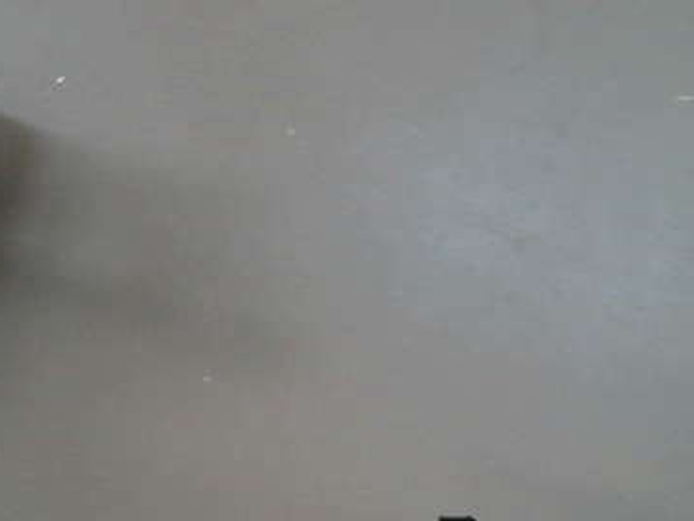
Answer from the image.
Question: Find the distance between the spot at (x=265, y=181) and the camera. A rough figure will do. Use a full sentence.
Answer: The range from the camera to the spot at (x=265, y=181) is 17 inches.

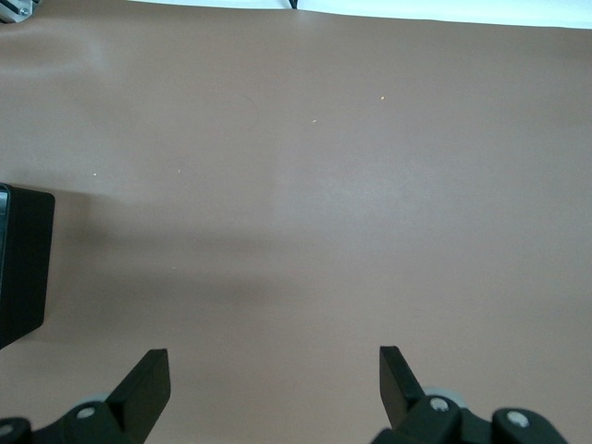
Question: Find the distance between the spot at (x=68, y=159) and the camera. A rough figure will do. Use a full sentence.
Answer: The range from the camera to the spot at (x=68, y=159) is 23 inches.

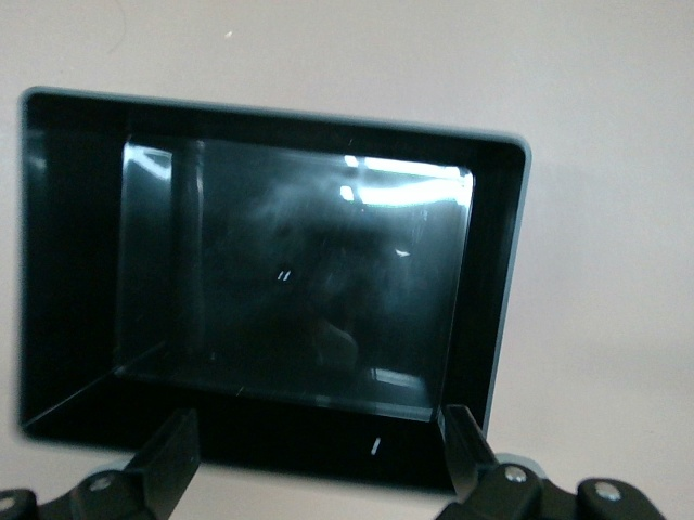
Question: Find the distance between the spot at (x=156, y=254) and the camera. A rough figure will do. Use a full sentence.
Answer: The range from the camera to the spot at (x=156, y=254) is 15 inches.

